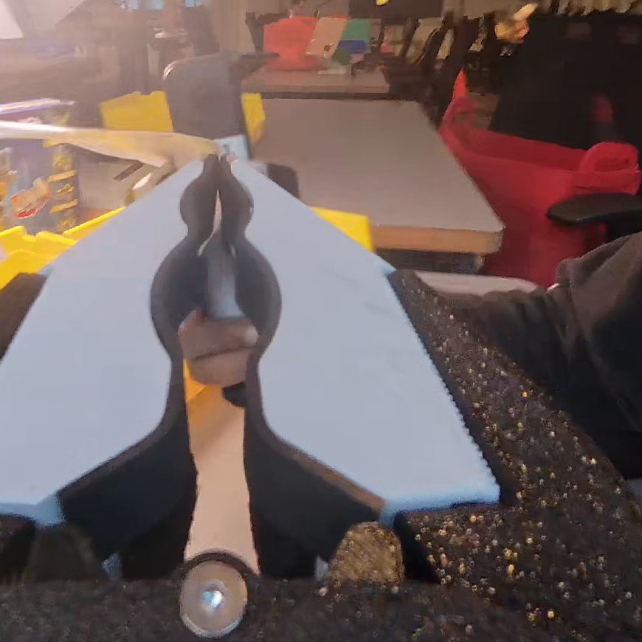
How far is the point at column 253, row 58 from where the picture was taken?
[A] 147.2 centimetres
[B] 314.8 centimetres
B

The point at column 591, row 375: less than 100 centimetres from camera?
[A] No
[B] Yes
B

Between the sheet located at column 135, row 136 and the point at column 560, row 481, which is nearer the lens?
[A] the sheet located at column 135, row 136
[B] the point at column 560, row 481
B

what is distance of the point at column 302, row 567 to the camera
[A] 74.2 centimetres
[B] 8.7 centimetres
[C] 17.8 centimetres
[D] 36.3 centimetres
D

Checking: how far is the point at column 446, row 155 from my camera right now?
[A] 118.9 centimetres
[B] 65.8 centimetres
A

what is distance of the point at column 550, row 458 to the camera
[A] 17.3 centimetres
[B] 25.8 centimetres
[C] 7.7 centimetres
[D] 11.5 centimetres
C

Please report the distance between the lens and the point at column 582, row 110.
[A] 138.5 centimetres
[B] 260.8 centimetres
A

